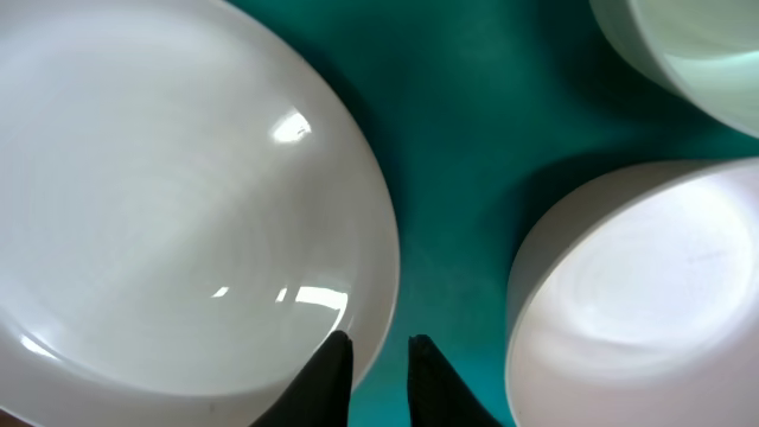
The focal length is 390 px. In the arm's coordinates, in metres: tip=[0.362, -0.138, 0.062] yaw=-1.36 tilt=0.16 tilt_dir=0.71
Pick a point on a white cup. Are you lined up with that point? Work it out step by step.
White cup: pixel (686, 40)
Where the gripper would land: (389, 261)
Gap right in the image ≈ 0.093 m
Gap up in the image ≈ 0.076 m
Image right, in the arm's axes = (cos(yaw), sin(yaw)) = (cos(-1.36), sin(-1.36)) = (0.209, -0.978)
Image up, in the arm's axes = (-sin(yaw), cos(yaw)) = (0.978, 0.209)
Move = gap right × image right + gap up × image up = 0.093 × (0.209, -0.978) + 0.076 × (0.978, 0.209) = (0.094, -0.075) m
Target = tip + move = (0.362, -0.138) + (0.094, -0.075) = (0.456, -0.213) m
Length of the move = √(0.094² + (-0.075)²) = 0.120 m
Lined up (within 0.02 m)? 0.120 ≥ 0.02, so no
